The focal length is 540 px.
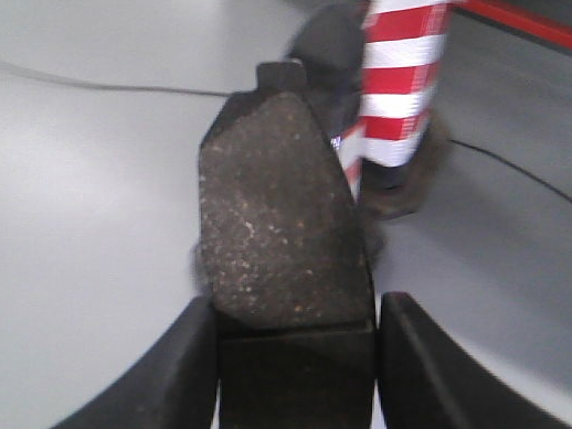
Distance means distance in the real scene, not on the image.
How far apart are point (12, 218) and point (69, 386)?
419 mm

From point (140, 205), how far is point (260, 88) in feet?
3.96

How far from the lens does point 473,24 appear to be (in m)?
1.73

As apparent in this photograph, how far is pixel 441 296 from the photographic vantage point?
1.21m

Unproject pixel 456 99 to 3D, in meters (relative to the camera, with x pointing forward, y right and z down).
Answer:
(1.550, 0.491, -0.331)

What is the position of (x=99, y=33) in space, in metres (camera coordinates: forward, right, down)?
(1.583, -0.538, -0.525)

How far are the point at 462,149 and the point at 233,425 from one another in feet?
4.66

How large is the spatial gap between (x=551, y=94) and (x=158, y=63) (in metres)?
1.14

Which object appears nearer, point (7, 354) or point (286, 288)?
point (286, 288)

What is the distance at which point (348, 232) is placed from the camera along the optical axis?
11.2cm

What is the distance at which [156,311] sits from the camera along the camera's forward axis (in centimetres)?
113.8

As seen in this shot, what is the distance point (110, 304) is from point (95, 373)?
139 mm

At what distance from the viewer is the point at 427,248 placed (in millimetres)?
1254

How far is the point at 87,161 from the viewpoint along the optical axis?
1336mm

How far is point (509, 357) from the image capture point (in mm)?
1131

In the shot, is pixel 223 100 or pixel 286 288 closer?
pixel 286 288

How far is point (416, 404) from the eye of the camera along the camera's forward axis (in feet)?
0.30

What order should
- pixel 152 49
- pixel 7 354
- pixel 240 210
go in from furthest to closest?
pixel 152 49 > pixel 7 354 > pixel 240 210

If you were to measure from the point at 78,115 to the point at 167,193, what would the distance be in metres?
0.35

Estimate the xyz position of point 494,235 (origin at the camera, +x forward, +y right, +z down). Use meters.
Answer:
(1.259, 0.482, 0.049)

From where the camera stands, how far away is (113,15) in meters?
1.63

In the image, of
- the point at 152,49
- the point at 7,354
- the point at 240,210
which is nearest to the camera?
the point at 240,210

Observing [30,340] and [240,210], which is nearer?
[240,210]
